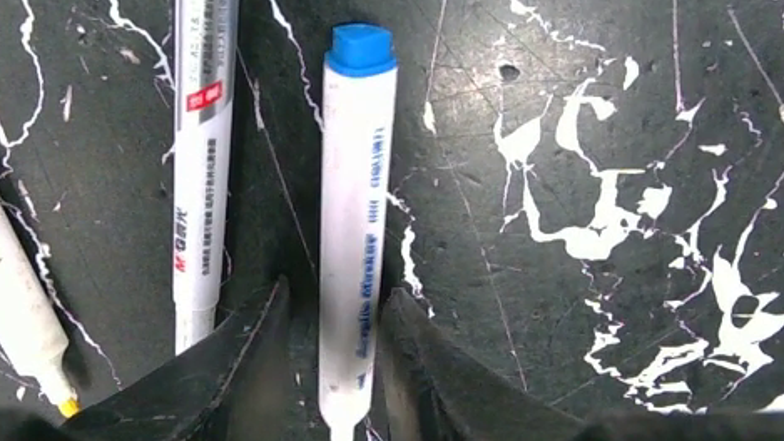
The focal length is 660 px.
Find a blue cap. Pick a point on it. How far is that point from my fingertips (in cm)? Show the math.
Where the fingertips would meet: pixel (332, 295), depth: about 14.9 cm
Blue cap: pixel (361, 49), depth: about 11.3 cm
Ahead = object depth - fingertip depth = 11.3 - 14.9 = -3.6 cm
Right of the fingertips: about 0.5 cm
Down from the fingertips: about -4.7 cm
Distance = sqrt(ahead^2 + right^2 + down^2) = sqrt((-3.6)^2 + 0.5^2 + (-4.7)^2) = 5.9 cm
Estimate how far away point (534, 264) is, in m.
0.147
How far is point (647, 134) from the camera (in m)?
0.132
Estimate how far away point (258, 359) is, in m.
0.099
